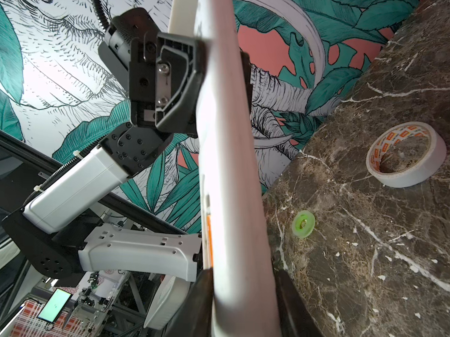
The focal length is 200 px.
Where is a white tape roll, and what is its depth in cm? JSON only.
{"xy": [412, 176], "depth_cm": 26.1}
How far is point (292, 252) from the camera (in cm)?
39.5
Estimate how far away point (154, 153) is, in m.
0.255
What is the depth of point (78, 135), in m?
0.596
